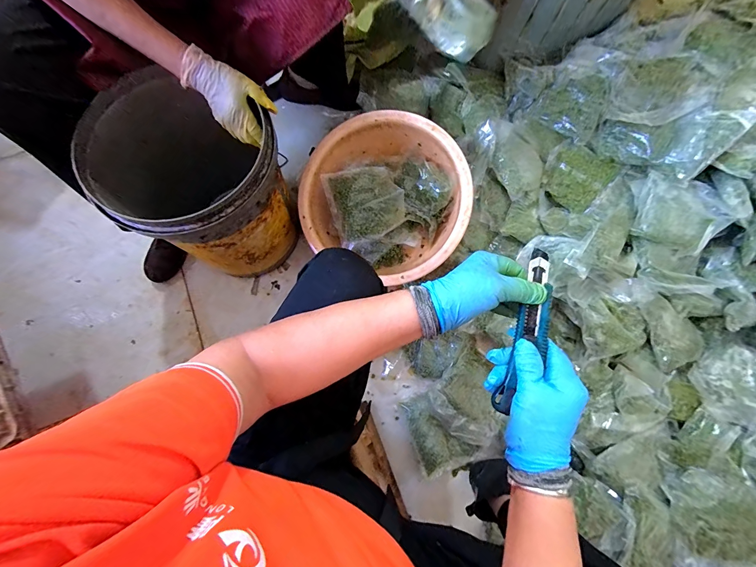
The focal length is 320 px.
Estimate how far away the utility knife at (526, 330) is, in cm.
33.7
